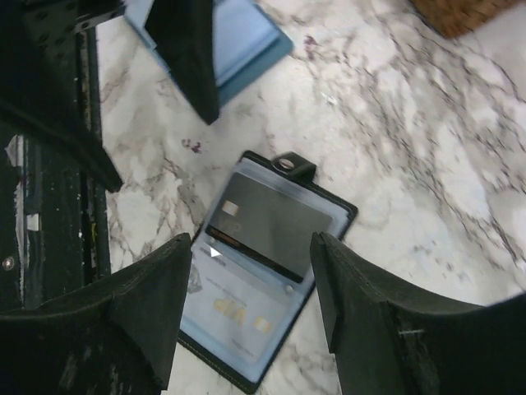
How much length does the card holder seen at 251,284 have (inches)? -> 6.6in
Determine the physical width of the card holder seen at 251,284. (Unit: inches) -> 3.9in
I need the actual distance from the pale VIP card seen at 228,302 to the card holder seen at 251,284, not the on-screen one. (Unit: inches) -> 0.9in
